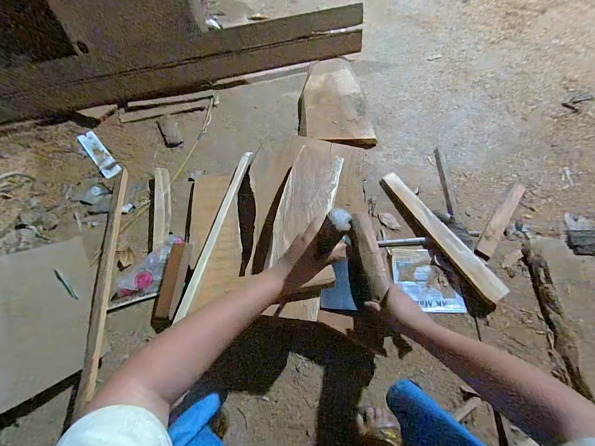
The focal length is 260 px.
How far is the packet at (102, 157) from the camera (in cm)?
85.2
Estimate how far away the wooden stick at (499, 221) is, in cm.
75.4
